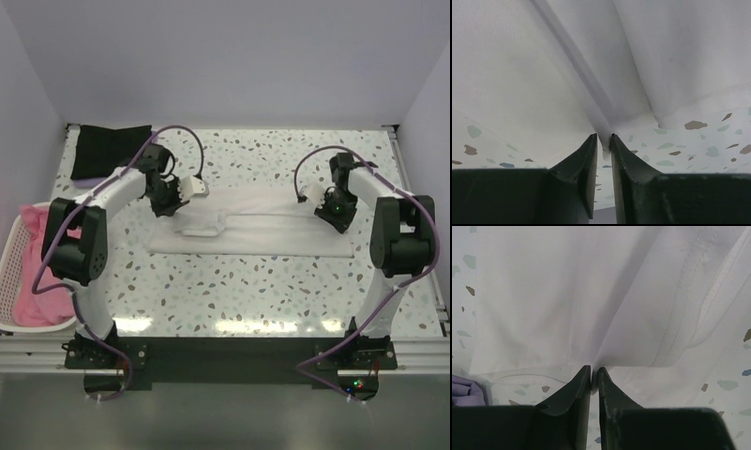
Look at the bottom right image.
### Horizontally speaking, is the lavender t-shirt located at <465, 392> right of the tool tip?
Nope

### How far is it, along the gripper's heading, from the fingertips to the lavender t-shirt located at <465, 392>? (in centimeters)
1.1

